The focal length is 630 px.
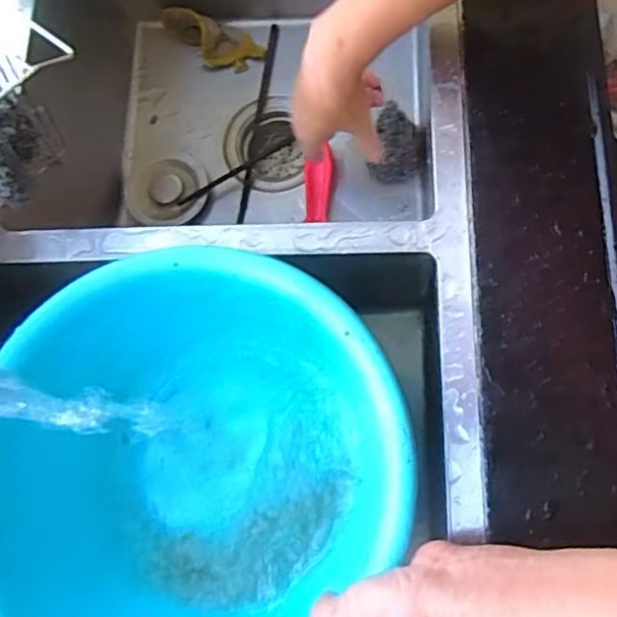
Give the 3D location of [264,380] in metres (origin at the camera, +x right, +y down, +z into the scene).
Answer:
(-0.033, 0.056, 0.533)

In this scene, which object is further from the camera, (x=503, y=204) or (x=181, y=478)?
(x=181, y=478)

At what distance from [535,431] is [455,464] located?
5.8 centimetres

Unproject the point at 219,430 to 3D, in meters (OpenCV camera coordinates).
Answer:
(-0.068, 0.096, 0.540)

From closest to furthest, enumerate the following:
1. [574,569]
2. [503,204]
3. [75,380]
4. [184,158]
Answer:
[574,569], [503,204], [75,380], [184,158]

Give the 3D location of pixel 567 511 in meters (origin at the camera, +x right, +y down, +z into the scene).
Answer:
(0.167, 0.129, 0.398)

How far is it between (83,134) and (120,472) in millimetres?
392

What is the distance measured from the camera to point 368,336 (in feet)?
1.366

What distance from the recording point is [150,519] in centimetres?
53.9

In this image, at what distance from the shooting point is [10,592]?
478 millimetres

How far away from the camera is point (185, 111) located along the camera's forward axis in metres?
0.700

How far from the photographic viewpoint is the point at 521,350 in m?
0.422

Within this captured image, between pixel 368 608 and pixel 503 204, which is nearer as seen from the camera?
pixel 368 608

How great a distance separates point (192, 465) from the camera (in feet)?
1.772

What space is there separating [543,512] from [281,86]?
19.91 inches

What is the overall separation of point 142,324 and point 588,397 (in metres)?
0.324

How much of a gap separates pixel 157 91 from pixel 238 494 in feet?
1.439

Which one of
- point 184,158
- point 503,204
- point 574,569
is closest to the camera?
point 574,569

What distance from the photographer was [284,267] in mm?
440

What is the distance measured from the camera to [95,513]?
53.8 centimetres

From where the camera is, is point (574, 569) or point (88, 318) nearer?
point (574, 569)

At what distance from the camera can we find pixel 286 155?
722 mm

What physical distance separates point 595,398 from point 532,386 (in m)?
0.043
